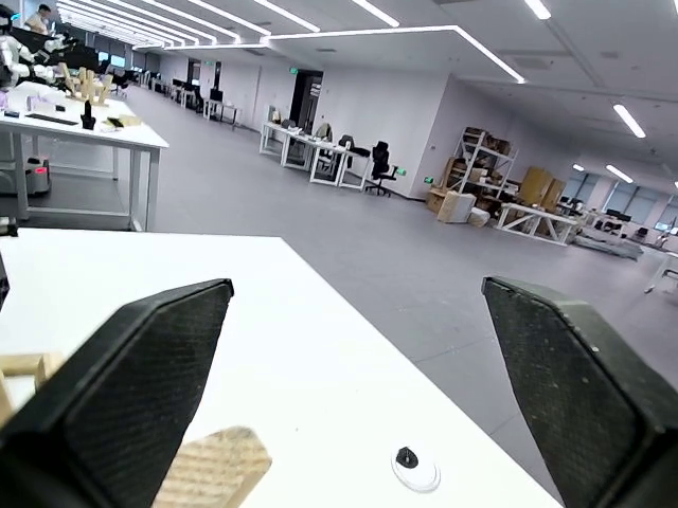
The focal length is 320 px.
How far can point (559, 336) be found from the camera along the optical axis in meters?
0.065

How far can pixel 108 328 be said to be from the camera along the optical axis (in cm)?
6.2

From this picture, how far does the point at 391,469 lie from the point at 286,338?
0.254 m

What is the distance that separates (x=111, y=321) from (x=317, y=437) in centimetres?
36.8

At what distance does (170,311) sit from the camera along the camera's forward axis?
0.228 ft

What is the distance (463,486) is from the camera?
37.1cm

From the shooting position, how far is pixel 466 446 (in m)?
0.427

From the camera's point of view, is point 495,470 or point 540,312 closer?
point 540,312

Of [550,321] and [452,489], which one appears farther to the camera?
[452,489]

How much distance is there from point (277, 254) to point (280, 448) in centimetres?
55.1

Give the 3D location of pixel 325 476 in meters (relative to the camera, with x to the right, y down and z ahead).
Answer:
(-0.027, 0.218, 0.340)

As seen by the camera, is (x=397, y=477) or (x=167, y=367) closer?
(x=167, y=367)

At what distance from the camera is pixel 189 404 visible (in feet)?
0.258

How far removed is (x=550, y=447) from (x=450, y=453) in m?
0.399

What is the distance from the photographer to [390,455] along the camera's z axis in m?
0.384

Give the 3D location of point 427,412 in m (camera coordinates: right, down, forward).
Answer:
(0.110, 0.205, 0.464)

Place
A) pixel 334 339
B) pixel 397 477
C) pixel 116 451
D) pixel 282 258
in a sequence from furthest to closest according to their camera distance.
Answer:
pixel 282 258, pixel 334 339, pixel 397 477, pixel 116 451

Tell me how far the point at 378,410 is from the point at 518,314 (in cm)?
40.5

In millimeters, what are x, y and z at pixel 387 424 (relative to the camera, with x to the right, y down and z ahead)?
(47, 204, 423)

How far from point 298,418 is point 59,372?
38.3 centimetres

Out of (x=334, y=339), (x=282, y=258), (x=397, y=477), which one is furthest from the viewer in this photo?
(x=282, y=258)

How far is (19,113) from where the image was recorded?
1.479 metres

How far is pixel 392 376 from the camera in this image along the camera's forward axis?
1.693 ft
